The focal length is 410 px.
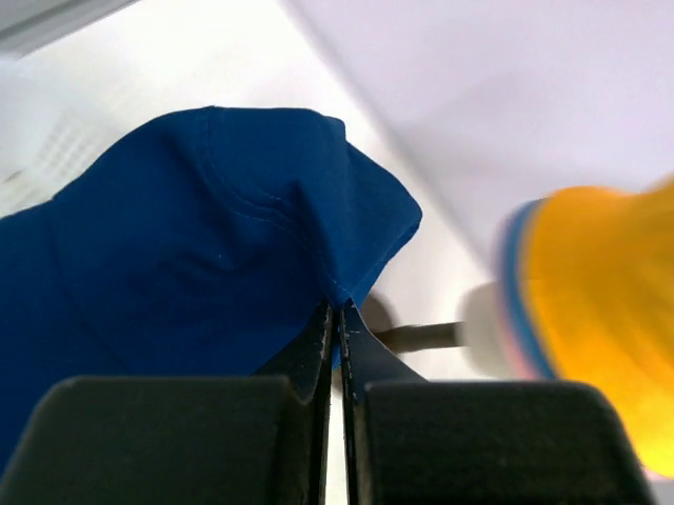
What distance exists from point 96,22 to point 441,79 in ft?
1.521

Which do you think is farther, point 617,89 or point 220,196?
point 617,89

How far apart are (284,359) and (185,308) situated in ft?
0.371

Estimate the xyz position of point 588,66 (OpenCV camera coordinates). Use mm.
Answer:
(330, -252, 543)

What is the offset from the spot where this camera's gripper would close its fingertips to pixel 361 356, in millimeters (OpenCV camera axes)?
(7, 5, -58)

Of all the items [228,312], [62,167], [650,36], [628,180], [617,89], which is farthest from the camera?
[628,180]

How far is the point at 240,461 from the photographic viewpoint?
0.099 ft

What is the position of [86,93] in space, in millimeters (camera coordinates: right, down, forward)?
(-260, -167, 417)

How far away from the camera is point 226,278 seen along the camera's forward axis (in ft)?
0.613

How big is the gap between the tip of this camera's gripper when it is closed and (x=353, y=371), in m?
0.068

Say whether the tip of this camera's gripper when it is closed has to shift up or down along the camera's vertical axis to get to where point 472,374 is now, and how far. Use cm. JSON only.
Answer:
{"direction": "down", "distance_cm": 20.9}

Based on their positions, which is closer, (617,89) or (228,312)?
(228,312)

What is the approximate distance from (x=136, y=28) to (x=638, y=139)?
26.71 inches

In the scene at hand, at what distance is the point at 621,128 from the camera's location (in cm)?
58.3

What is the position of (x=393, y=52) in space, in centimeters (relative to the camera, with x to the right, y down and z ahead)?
(8.1, -31.5, 63.1)

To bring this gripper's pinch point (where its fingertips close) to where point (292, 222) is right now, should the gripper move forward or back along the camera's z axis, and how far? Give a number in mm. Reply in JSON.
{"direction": "forward", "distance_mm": 31}

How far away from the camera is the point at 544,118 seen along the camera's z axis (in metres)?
0.615

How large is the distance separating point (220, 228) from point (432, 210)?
26.45 inches

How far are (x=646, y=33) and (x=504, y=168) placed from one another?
0.258 m

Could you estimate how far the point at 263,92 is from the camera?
579 millimetres

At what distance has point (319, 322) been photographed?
116 mm

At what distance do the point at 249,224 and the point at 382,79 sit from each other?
22.50 inches

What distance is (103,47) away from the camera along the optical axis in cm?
43.7

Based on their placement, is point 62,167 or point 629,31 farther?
point 629,31

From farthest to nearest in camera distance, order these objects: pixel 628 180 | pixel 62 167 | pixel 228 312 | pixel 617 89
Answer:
pixel 628 180 → pixel 617 89 → pixel 62 167 → pixel 228 312

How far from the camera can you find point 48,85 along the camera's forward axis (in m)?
0.394

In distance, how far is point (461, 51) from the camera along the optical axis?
0.591 m
